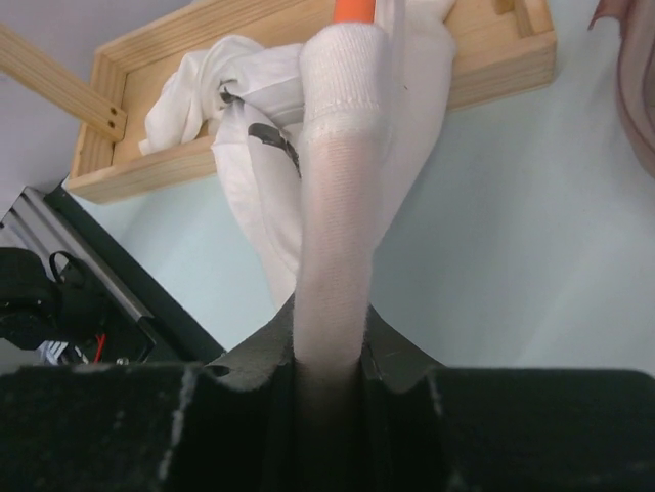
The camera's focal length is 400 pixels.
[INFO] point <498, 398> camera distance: 1.3 inches
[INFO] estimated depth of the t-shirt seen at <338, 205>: 3.3 inches
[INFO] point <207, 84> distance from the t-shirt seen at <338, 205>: 17.1 inches
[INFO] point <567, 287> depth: 12.1 inches
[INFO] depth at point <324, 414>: 3.3 inches
